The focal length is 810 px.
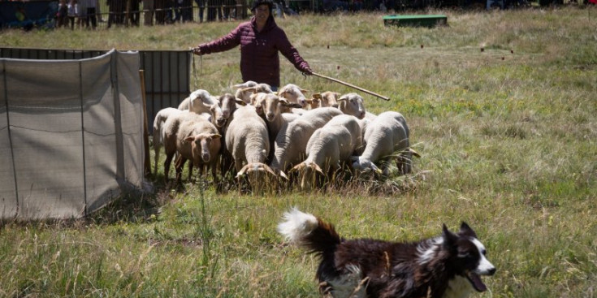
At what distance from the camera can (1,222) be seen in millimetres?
7336

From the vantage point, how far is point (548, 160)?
441 inches

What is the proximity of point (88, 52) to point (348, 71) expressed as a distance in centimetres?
899

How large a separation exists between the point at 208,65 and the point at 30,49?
385 inches

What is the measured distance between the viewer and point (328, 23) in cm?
3072

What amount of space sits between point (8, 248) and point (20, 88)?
6.82ft

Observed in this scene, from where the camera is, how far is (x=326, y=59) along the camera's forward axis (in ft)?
78.3

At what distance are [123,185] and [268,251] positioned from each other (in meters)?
2.50

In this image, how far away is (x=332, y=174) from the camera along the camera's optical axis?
1005cm

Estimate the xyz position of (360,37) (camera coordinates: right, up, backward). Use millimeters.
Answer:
(2107, 3797, -27578)

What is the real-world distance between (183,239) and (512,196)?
389 centimetres

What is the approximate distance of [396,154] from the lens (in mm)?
10445

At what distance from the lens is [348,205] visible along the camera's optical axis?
8539 millimetres

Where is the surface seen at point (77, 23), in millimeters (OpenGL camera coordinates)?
(-9654, 5466, -35312)

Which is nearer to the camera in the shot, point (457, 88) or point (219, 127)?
point (219, 127)

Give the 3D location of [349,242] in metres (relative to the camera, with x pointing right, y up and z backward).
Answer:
(0.35, -0.63, -5.49)

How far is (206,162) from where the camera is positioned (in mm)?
10219

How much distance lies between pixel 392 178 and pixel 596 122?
18.8 ft

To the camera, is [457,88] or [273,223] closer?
[273,223]

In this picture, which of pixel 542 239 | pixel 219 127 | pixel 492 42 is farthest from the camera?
pixel 492 42

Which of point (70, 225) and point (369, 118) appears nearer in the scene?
point (70, 225)

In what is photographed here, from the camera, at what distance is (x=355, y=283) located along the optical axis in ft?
17.0

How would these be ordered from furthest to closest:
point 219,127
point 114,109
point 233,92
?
1. point 233,92
2. point 219,127
3. point 114,109
